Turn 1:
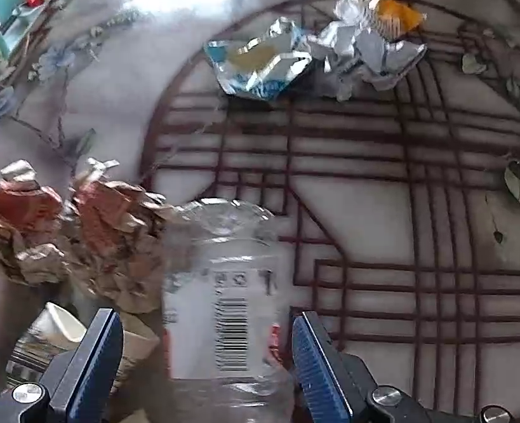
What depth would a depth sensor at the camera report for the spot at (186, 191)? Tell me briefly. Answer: About 27.2 cm from the camera.
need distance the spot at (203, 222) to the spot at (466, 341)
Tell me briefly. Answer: Around 17.6 cm.
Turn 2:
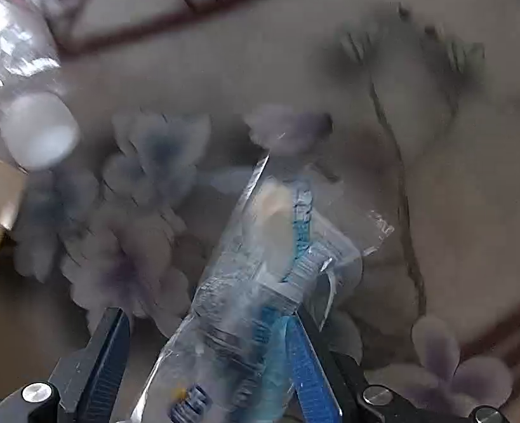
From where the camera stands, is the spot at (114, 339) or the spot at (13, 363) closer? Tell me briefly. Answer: The spot at (114, 339) is in front.
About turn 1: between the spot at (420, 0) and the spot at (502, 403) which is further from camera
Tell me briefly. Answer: the spot at (420, 0)
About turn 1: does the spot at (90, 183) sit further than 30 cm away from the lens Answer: No.
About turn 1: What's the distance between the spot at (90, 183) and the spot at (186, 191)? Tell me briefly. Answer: Around 8.6 cm, point to point.
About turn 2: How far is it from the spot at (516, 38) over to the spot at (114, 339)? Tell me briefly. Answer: Estimated: 26.9 cm.
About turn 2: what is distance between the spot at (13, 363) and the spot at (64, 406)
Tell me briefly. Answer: They're about 13.0 cm apart.
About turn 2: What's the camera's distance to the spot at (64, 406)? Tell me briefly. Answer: The spot at (64, 406) sits about 6.9 cm away.
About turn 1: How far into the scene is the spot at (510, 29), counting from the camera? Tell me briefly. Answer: Looks like 35.6 cm.
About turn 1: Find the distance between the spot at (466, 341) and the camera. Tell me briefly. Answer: 21.1 cm.
